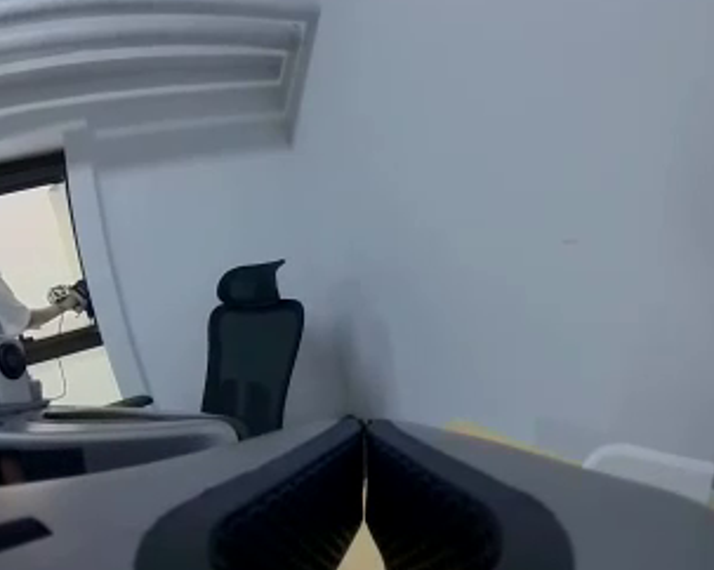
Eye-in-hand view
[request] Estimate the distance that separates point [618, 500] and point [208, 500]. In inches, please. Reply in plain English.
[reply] The real-world distance between point [618, 500] and point [208, 500] is approximately 3 in.
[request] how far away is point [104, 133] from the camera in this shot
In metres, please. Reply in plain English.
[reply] The distance between the lens and point [104, 133] is 1.24 m.
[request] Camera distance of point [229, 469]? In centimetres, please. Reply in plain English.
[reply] From where the picture was taken, point [229, 469] is about 8 cm away.
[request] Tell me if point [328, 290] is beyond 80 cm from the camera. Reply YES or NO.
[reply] YES
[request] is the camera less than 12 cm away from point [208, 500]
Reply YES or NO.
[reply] YES
